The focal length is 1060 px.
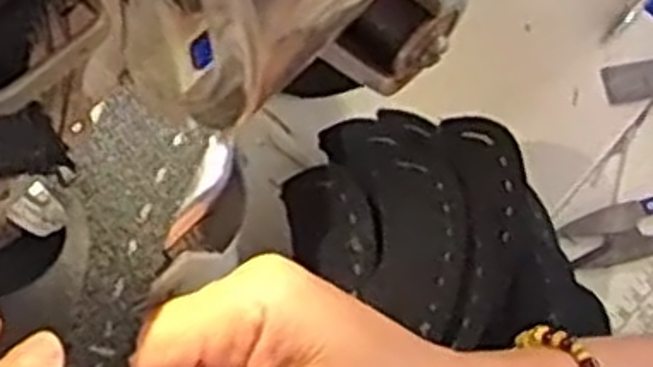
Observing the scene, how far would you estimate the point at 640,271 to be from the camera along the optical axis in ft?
1.519

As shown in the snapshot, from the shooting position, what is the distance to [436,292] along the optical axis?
1.180 feet

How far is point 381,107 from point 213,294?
0.190 metres

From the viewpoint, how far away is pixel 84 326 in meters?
0.260

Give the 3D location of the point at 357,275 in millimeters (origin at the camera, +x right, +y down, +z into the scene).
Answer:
(11, 31, 363)

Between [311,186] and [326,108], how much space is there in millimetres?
95

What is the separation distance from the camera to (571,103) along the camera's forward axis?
0.495 m

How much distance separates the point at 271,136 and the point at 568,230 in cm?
13.9

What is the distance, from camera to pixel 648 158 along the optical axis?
489mm

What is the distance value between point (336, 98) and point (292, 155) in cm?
3.4

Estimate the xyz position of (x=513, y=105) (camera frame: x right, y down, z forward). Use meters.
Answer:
(0.087, -0.036, 0.488)

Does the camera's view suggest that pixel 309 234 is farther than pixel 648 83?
No

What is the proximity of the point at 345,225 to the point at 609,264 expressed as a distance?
5.94 inches

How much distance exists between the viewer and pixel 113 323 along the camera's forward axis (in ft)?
0.855

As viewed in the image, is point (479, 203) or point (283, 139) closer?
point (479, 203)

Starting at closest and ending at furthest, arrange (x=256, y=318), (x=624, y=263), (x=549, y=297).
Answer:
(x=256, y=318) < (x=549, y=297) < (x=624, y=263)

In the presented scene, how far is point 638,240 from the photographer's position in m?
0.467

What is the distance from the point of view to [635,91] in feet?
1.635

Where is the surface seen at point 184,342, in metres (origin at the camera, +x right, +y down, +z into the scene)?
(-0.035, 0.039, 0.267)

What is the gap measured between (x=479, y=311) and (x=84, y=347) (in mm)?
158

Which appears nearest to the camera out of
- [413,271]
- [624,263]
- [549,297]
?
[413,271]

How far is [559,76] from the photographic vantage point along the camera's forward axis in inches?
19.59

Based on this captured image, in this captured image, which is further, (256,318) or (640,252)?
(640,252)
